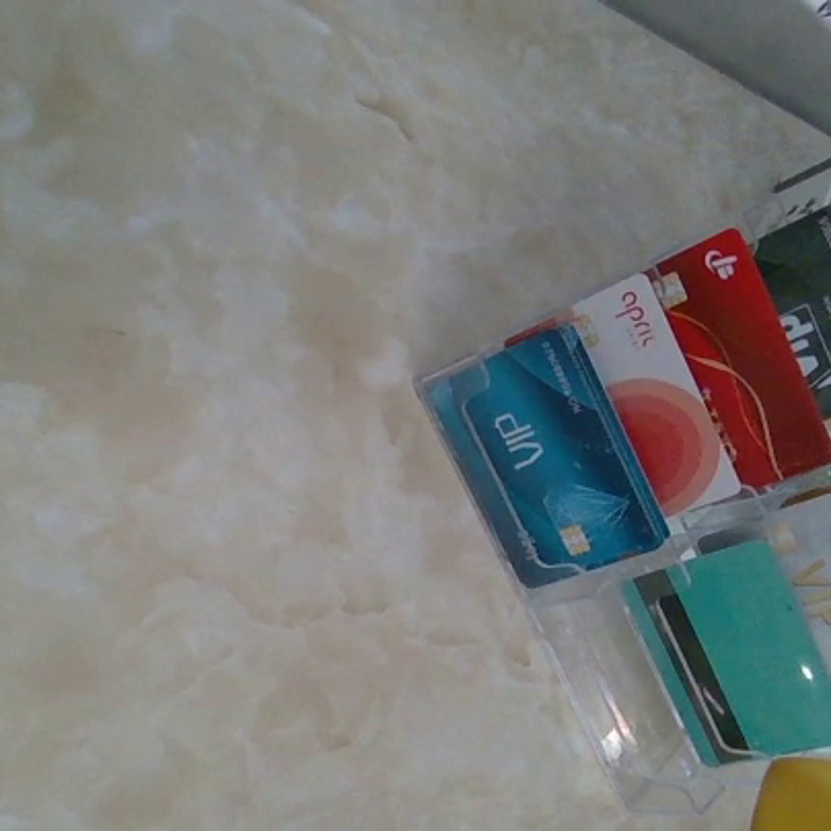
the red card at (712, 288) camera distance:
27.6 cm
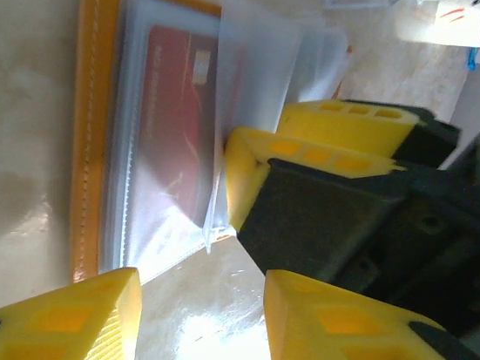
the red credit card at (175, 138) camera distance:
11.9 cm
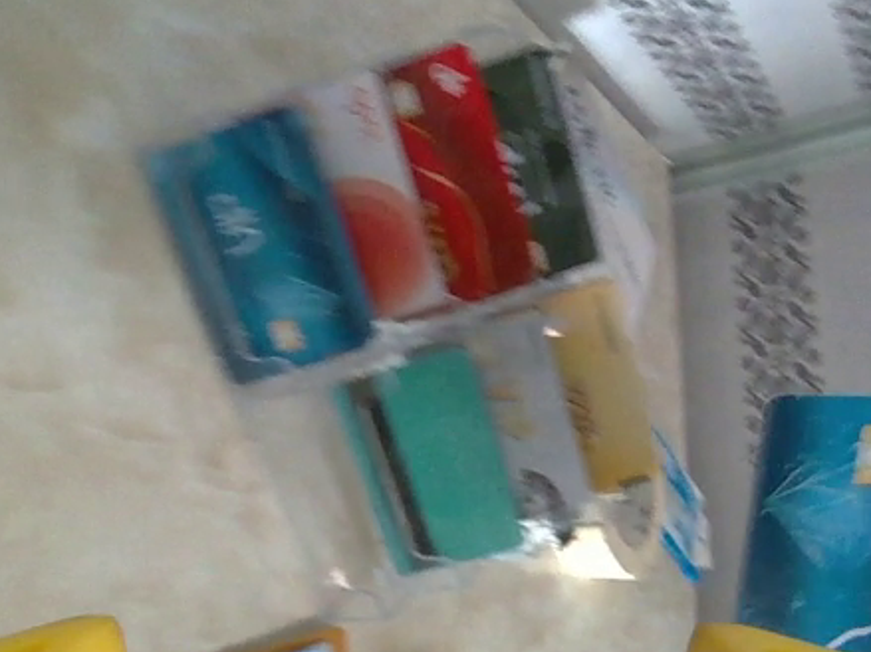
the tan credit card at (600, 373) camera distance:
31.5 cm
